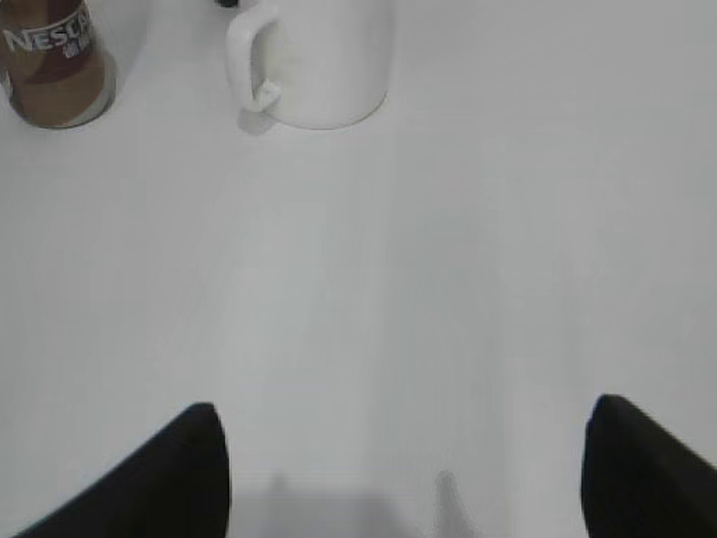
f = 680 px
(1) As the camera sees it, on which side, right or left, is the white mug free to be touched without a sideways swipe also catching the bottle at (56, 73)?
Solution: Right.
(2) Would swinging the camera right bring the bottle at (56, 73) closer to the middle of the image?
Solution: No.
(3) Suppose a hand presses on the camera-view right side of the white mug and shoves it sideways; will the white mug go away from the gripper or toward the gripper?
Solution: Away from the gripper.
